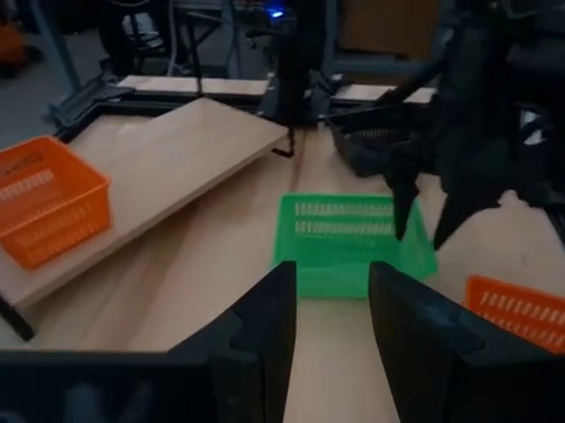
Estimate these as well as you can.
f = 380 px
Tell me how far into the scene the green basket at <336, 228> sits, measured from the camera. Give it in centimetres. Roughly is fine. 44 cm
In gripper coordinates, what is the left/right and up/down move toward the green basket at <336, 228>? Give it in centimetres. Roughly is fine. right: 3 cm / down: 11 cm
